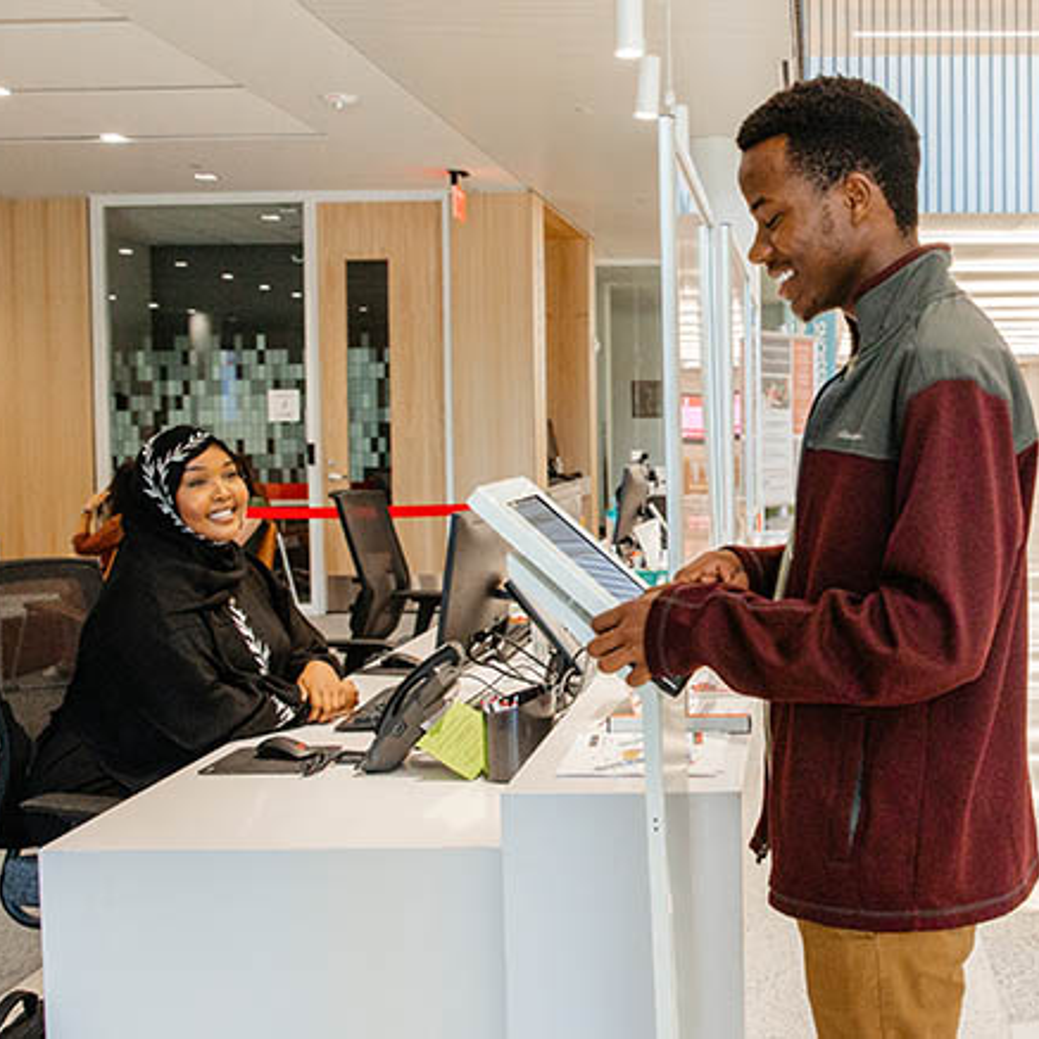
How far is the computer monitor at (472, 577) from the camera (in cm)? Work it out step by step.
Edge pixels: (476, 514), (461, 645)
Physical span across the view ≈ 34.7 cm
Span in pixels = sqrt((476 - 461)^2 + (645 - 514)^2) = 132 px
Focal length ≈ 1430 px
Distance = focal length * physical span / span in pixels = 1430 * 34.7 / 132 = 375.9 cm
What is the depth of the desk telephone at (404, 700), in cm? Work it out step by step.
Edge pixels: (457, 646), (364, 773)
Physical span across the view ≈ 30.5 cm
Span in pixels = sqrt((457 - 364)^2 + (773 - 646)^2) = 157 px
Distance = focal length * physical span / span in pixels = 1430 * 30.5 / 157 = 277.8 cm
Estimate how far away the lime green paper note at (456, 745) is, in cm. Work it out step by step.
Edge pixels: (462, 701), (462, 779)
Physical span across the view ≈ 14.6 cm
Span in pixels = 779 - 701 = 78 px
Distance = focal length * physical span / span in pixels = 1430 * 14.6 / 78 = 267.7 cm
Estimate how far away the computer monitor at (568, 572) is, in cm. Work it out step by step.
Edge pixels: (469, 496), (592, 639)
Physical span across the view ≈ 21.0 cm
Span in pixels = sqrt((592 - 469)^2 + (639 - 496)^2) = 189 px
Distance = focal length * physical span / span in pixels = 1430 * 21.0 / 189 = 158.9 cm
